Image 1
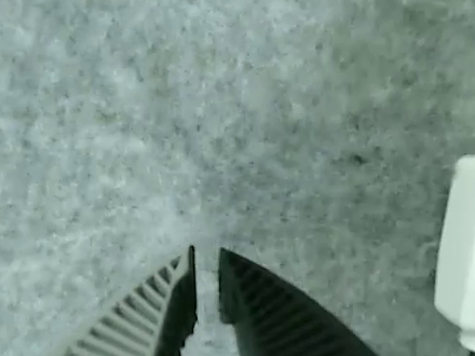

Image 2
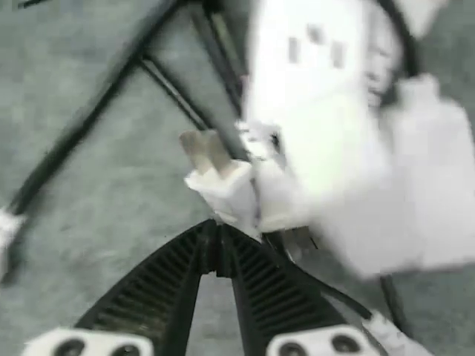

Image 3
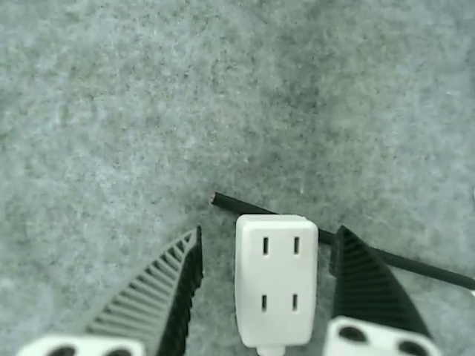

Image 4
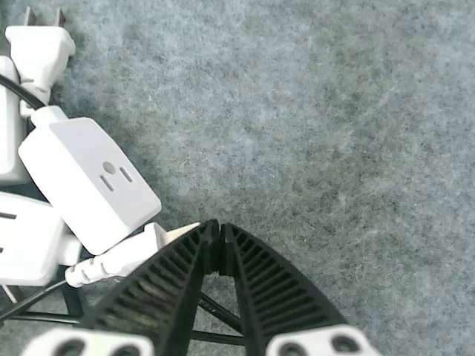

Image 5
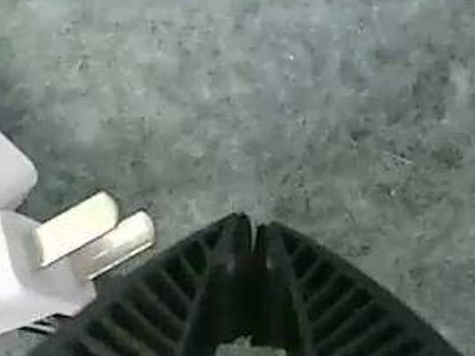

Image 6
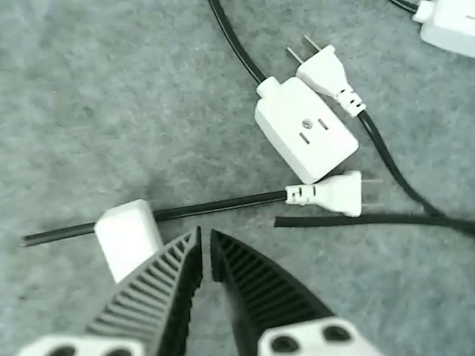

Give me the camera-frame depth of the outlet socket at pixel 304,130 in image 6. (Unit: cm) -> 16.5
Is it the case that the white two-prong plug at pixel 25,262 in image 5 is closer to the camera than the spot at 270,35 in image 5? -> Yes
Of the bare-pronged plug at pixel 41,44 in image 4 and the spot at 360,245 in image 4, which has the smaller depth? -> bare-pronged plug at pixel 41,44 in image 4
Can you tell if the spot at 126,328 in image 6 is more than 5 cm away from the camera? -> Yes
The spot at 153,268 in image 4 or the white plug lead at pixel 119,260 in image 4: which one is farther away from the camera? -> white plug lead at pixel 119,260 in image 4
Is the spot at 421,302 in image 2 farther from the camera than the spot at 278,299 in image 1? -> Yes
